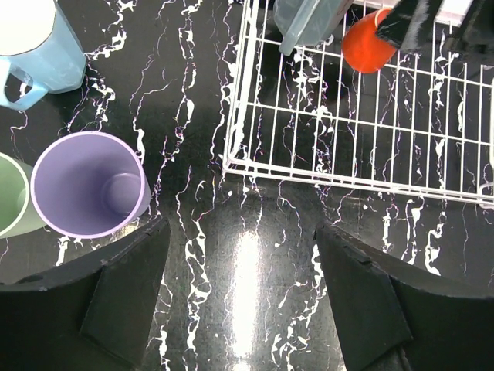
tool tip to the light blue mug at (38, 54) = 26.1 centimeters
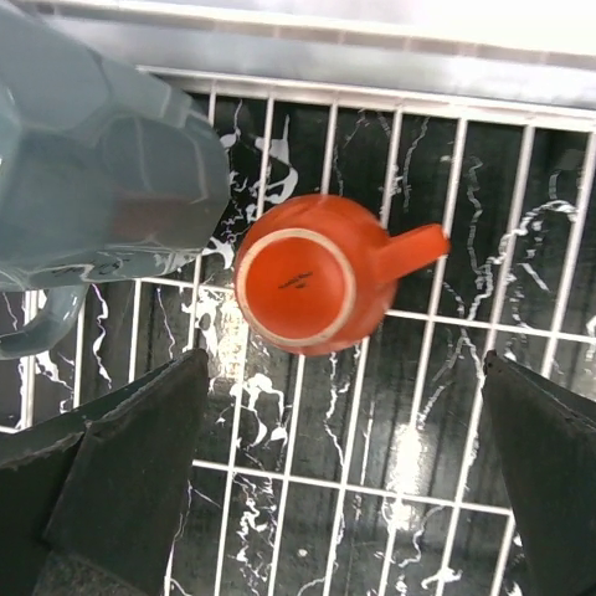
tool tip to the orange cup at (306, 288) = 2.7 centimeters
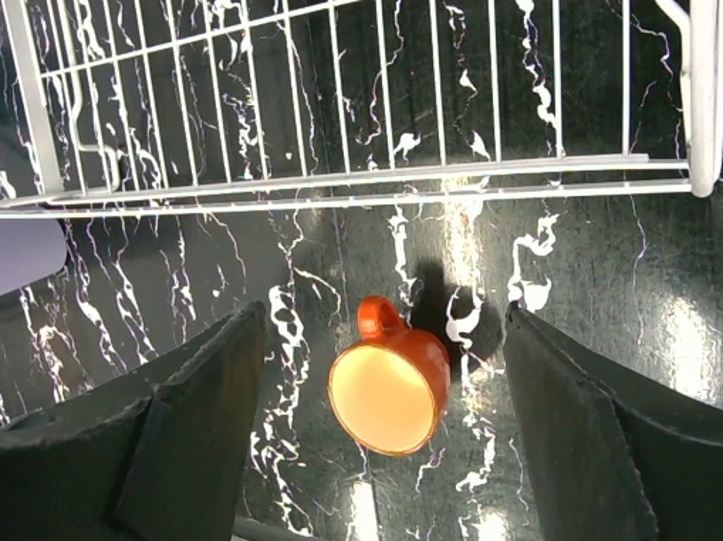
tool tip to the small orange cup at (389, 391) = 15.1 centimeters
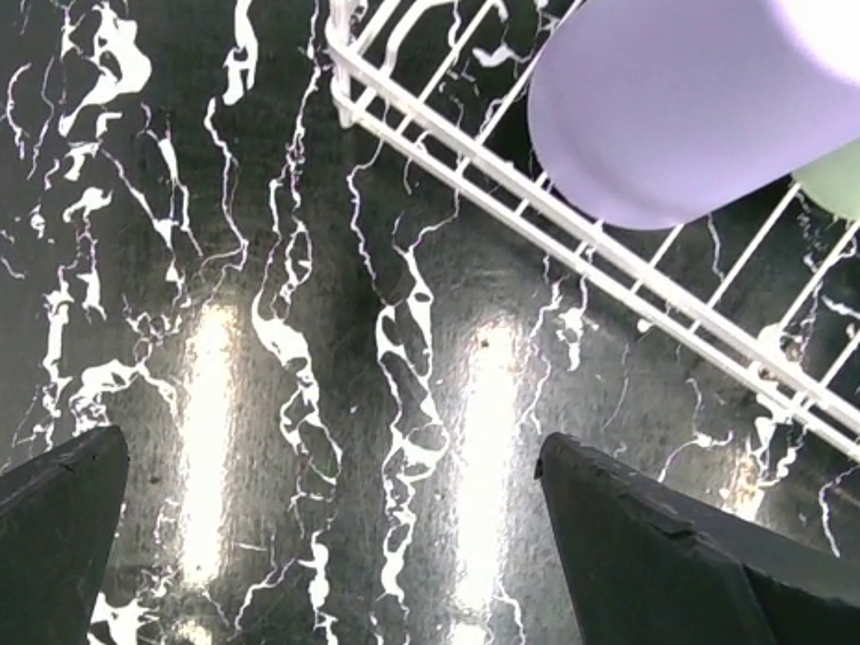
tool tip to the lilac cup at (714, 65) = 11.9 centimeters
